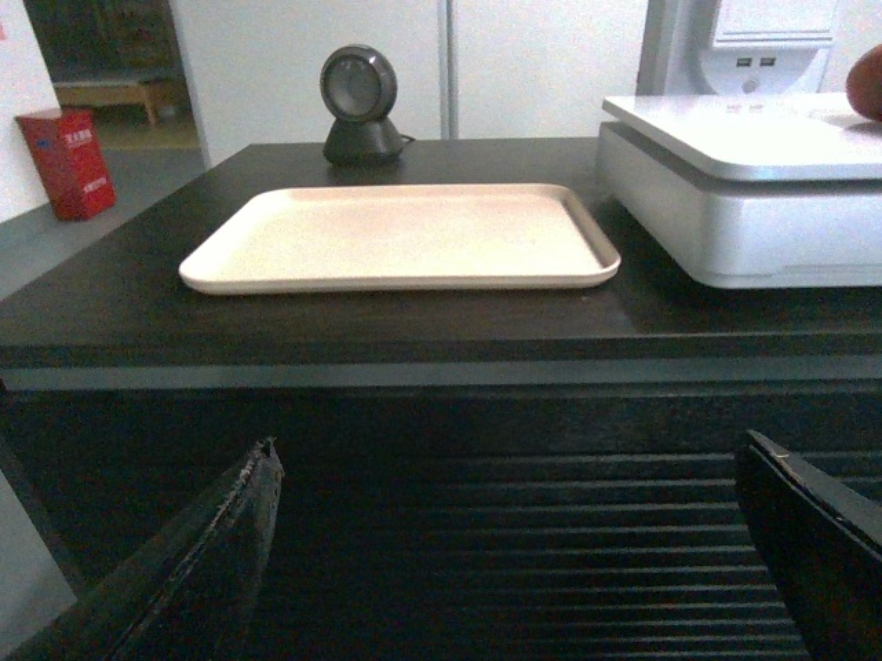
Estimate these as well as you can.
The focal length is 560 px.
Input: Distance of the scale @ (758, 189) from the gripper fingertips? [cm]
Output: 27.8 cm
